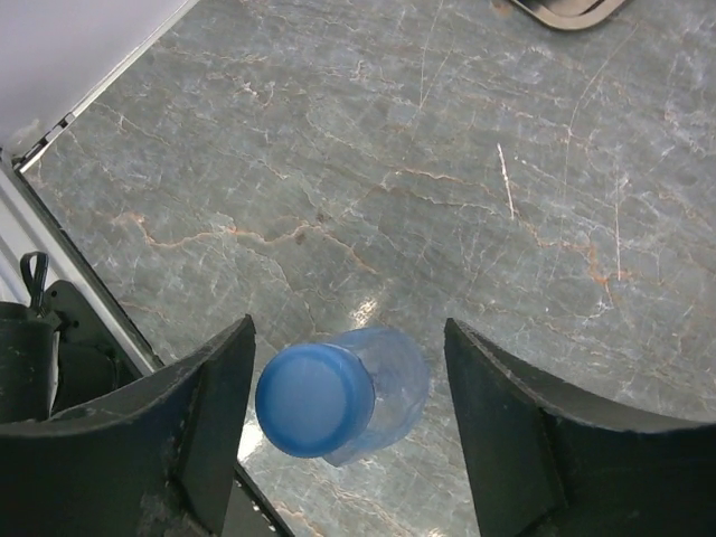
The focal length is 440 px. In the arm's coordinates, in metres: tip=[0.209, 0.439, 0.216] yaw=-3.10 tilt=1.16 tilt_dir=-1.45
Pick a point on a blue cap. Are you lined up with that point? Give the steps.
Blue cap: at (314, 391)
Going straight down, the gripper lands at: (399, 367)
Error right in the picture ≈ -0.007 m
Error up in the picture ≈ -0.020 m
Picture right, in the arm's axes = (cos(yaw), sin(yaw)) = (cos(-3.10), sin(-3.10)) = (-0.999, -0.042)
Picture up, in the arm's axes = (-sin(yaw), cos(yaw)) = (0.042, -0.999)
Move = error right × picture right + error up × picture up = -0.007 × (-0.999, -0.042) + (-0.020) × (0.042, -0.999) = (0.006, 0.020) m
Goal = tip + move = (0.209, 0.439) + (0.006, 0.020) = (0.215, 0.459) m
Length of the move = √(0.006² + 0.020²) = 0.021 m
Lined up (within 0.02 m)? 0.021 ≥ 0.02, so no
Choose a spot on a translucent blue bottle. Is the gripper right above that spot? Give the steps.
Translucent blue bottle: at (341, 397)
Going straight down, the gripper lands at: (399, 367)
Error right in the picture ≈ 0.001 m
Error up in the picture ≈ -0.022 m
Picture right, in the arm's axes = (cos(yaw), sin(yaw)) = (cos(-3.10), sin(-3.10)) = (-0.999, -0.042)
Picture up, in the arm's axes = (-sin(yaw), cos(yaw)) = (0.042, -0.999)
Move = error right × picture right + error up × picture up = 0.001 × (-0.999, -0.042) + (-0.022) × (0.042, -0.999) = (-0.002, 0.022) m
Goal = tip + move = (0.209, 0.439) + (-0.002, 0.022) = (0.207, 0.461) m
Length of the move = √((-0.002)² + 0.022²) = 0.022 m
Lined up (within 0.02 m)? 0.022 ≥ 0.02, so no
